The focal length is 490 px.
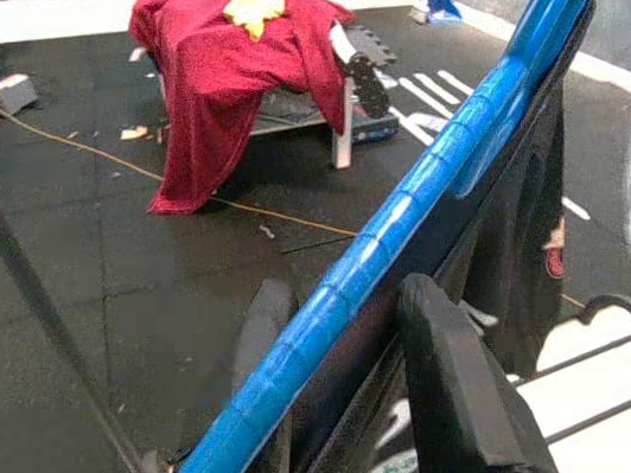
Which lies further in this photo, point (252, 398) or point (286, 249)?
point (286, 249)

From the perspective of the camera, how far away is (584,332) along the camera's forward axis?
1020 millimetres

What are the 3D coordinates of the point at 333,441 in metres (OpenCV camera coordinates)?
(0.004, 0.041, 0.095)

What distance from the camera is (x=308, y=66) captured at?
1144 mm

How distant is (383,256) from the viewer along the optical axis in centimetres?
7.9

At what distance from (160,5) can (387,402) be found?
5.103ft

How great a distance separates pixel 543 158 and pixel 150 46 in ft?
4.97

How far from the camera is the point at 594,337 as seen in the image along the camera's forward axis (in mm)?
1010

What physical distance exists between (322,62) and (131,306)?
716mm

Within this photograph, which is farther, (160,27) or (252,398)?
(160,27)

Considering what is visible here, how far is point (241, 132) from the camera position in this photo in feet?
3.77

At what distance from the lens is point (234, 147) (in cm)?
116.8

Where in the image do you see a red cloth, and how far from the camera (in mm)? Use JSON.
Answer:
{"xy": [237, 62], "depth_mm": 1130}

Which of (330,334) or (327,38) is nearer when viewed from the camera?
(330,334)

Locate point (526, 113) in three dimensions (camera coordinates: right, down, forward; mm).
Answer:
(55, -32, 124)

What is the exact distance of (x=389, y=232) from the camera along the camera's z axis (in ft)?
0.27

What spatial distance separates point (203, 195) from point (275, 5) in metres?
0.52

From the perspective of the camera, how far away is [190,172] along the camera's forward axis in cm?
125.1
